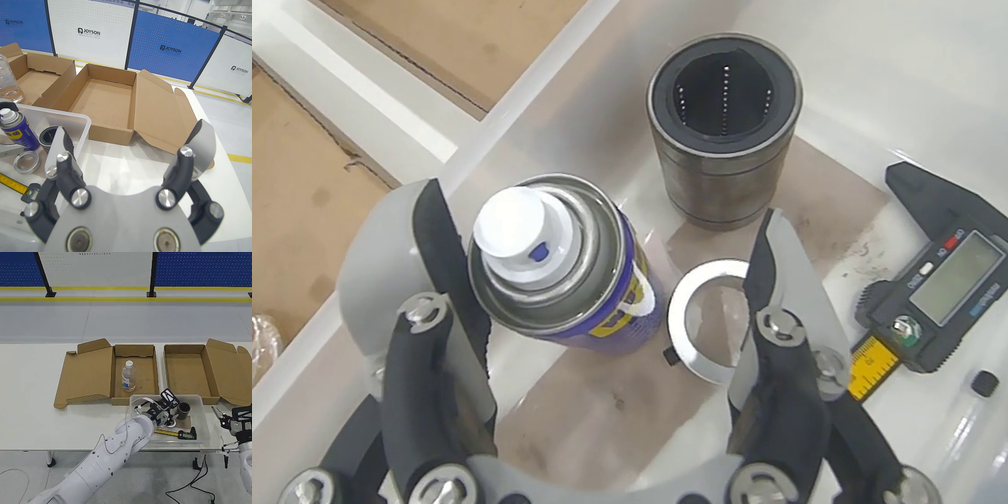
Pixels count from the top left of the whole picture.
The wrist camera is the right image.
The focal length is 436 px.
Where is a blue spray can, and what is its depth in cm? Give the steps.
Pixel: (568, 274)
Opposite edges: (555, 342), (581, 178)
Apparent span = √((581 − 555)² + (342 − 178)²) = 166 px
Actual span ≈ 4.2 cm
Distance from the camera = focal length × actual span ÷ apparent span = 436 × 4.2 ÷ 166 = 11.0 cm
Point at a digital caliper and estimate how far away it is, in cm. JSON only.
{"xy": [948, 282], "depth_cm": 15.9}
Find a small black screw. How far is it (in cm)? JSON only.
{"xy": [981, 385], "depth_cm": 15.4}
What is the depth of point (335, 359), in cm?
12.7
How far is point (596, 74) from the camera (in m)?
0.151
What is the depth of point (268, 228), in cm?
25.9
